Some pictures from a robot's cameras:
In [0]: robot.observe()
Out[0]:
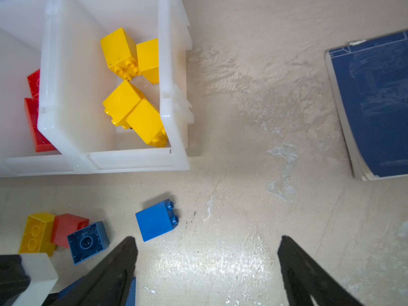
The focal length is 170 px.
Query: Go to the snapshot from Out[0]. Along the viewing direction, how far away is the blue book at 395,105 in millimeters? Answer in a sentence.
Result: The blue book at 395,105 appears at a camera distance of 161 mm.
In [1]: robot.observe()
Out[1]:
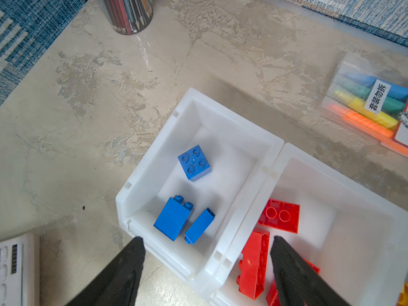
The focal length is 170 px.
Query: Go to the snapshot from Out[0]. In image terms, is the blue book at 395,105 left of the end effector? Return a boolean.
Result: False
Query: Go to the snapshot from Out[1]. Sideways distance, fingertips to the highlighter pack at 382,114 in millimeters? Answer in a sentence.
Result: Lining my fingers up with the highlighter pack at 382,114 takes a sideways move of 242 mm right.
